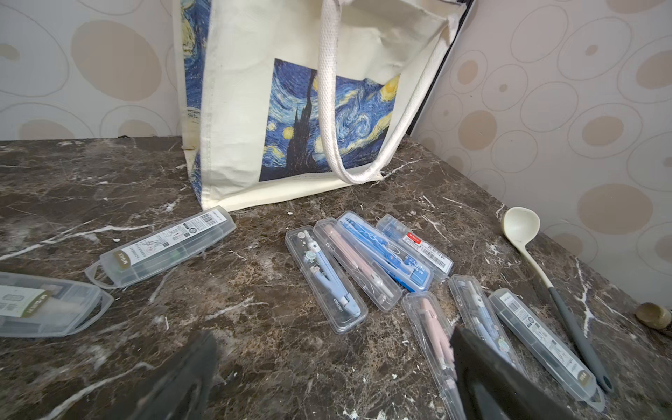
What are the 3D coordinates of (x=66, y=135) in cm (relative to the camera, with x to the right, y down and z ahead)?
(-43.2, -11.3, 37.9)

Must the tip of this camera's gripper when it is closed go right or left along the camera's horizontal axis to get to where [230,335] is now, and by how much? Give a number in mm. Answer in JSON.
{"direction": "left", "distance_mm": 99}

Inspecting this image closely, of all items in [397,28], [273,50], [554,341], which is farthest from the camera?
[554,341]

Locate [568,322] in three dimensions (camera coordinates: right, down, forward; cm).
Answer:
(34.7, 15.6, 34.4)

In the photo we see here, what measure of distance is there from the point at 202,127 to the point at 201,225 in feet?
0.367

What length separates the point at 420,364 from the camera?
0.839ft

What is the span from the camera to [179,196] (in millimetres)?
333

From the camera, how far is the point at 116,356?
0.194 metres

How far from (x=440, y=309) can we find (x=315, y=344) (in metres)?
0.175

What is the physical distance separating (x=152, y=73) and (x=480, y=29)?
78.4 centimetres

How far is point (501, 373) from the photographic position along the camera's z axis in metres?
0.069

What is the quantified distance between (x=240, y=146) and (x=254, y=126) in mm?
28

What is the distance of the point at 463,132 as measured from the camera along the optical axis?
2.356ft

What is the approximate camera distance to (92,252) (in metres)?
0.248

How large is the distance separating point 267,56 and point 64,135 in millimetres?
406

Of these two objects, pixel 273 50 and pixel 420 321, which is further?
pixel 420 321

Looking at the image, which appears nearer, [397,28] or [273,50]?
[273,50]

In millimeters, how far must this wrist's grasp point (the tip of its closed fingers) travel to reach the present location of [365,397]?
172

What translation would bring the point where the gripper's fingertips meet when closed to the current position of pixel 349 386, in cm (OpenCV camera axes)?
(1.6, 10.7, 12.8)

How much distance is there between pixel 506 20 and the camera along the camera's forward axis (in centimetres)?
58.9

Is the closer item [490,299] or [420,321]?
[420,321]

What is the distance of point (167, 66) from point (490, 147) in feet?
2.561

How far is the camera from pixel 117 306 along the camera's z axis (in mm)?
219

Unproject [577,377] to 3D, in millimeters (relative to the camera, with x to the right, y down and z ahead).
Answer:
(286, 184, 274)

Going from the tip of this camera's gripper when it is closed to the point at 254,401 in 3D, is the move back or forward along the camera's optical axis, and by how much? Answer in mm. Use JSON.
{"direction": "forward", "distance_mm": 101}

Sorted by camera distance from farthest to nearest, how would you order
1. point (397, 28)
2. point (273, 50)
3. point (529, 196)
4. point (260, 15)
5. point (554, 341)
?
1. point (529, 196)
2. point (554, 341)
3. point (397, 28)
4. point (273, 50)
5. point (260, 15)

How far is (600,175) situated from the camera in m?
0.509
